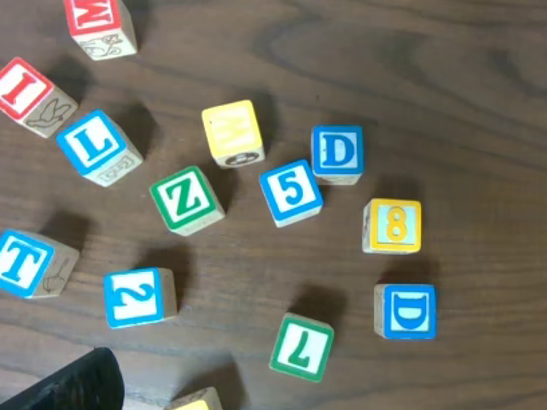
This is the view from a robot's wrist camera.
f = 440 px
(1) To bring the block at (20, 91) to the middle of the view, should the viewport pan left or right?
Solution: left
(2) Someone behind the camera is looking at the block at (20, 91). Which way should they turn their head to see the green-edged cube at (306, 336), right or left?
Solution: right
